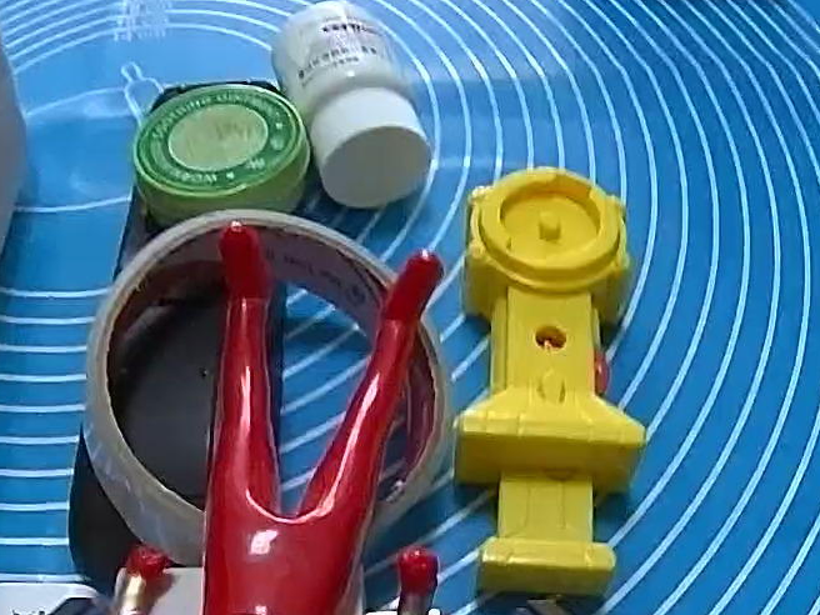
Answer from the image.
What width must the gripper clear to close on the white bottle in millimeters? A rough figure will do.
32
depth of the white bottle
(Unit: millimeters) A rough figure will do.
259
